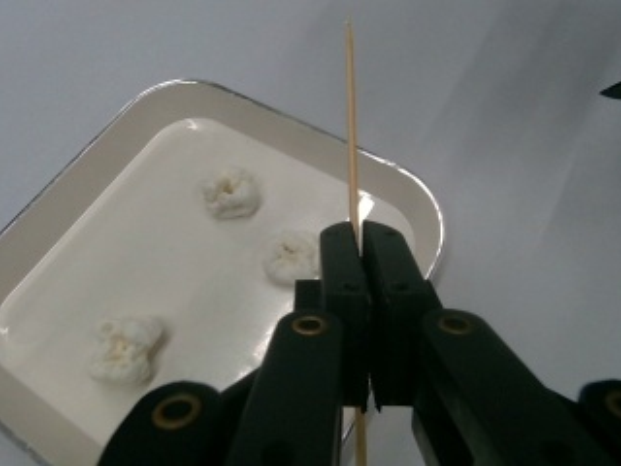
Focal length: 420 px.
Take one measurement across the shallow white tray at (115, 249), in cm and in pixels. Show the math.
True span: about 15.1 cm
Opposite edges: (3, 427), (301, 124)
Span in pixels = sqrt((301 - 3)^2 + (427 - 124)^2) = 425 px
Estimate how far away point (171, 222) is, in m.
0.180
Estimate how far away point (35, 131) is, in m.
0.209
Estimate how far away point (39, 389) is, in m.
0.153
